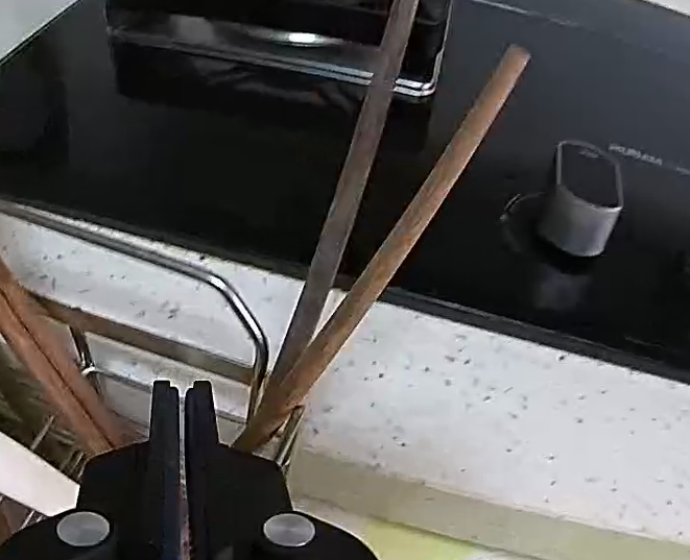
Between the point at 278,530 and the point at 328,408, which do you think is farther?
the point at 328,408

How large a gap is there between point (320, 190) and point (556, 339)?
12.5 cm

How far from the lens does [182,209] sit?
10.89 inches

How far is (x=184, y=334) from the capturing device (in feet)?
0.77

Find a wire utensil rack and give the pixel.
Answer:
(217, 287)

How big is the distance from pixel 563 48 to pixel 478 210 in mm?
221

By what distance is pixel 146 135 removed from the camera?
310 millimetres

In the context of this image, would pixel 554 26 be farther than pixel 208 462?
Yes

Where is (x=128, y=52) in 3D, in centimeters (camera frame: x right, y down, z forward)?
(-12.9, -14.2, 36.6)

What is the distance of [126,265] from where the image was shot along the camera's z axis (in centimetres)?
25.2

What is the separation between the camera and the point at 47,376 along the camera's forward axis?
0.18m

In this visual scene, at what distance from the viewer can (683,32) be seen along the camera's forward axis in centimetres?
51.6

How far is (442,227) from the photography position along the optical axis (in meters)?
0.28

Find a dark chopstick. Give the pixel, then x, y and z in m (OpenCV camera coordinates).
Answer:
(358, 162), at (0.004, -0.026, 0.144)

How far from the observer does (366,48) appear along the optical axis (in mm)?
355

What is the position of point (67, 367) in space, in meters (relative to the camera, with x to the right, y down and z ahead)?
(-0.085, 0.028, 0.185)

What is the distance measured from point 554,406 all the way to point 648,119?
0.24 m

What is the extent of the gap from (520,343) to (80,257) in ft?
0.60

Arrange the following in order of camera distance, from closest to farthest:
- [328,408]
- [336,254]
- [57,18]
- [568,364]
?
1. [336,254]
2. [328,408]
3. [568,364]
4. [57,18]
